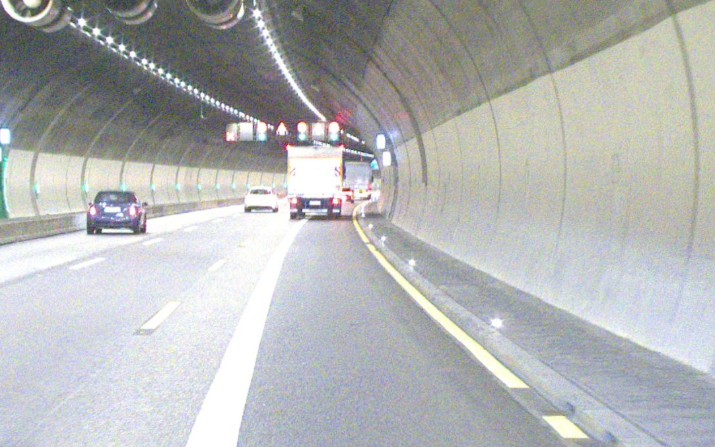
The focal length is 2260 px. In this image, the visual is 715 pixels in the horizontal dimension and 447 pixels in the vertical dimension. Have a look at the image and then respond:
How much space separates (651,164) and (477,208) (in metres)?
26.7

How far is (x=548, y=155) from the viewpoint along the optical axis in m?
34.6

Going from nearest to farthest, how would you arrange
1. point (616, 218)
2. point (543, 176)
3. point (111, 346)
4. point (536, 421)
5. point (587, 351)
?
point (536, 421)
point (587, 351)
point (111, 346)
point (616, 218)
point (543, 176)

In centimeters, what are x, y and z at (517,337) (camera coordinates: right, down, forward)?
(160, 113, 2258)

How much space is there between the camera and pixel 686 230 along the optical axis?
21263 millimetres

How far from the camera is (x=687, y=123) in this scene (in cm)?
2127

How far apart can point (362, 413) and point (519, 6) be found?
55.7 ft

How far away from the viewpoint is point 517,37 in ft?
113

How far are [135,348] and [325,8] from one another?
47.3m

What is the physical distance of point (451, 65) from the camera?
49507 millimetres

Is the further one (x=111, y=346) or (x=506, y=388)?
(x=111, y=346)

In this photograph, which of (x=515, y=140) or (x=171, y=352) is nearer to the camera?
(x=171, y=352)

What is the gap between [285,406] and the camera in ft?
53.2

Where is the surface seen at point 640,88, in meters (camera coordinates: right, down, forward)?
(2.99, -1.42, 23.94)

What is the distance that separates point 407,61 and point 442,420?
48.0 m

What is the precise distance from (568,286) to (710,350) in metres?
10.5

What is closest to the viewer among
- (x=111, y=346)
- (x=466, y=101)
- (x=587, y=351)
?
(x=587, y=351)

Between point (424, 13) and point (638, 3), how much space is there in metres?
24.2

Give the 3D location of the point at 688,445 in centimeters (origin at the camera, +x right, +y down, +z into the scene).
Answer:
(192, 128, 1315)

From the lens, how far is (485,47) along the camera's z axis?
130 feet

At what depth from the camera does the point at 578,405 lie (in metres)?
16.4

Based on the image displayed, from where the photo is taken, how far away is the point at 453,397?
1696 cm

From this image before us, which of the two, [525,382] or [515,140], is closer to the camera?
[525,382]
